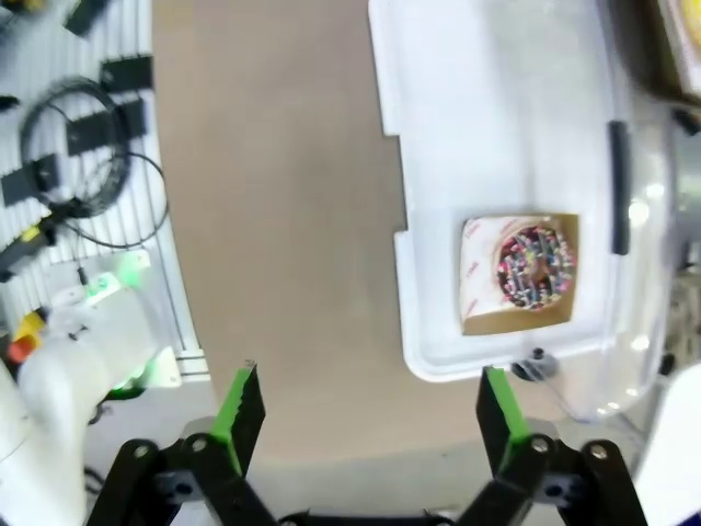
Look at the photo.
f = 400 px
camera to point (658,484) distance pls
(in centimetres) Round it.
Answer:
60
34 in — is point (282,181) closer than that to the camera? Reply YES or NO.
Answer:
YES
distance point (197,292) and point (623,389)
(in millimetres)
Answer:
458
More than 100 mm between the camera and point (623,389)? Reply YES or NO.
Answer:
YES
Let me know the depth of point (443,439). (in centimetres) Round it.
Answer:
50
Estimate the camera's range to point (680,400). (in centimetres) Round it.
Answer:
53
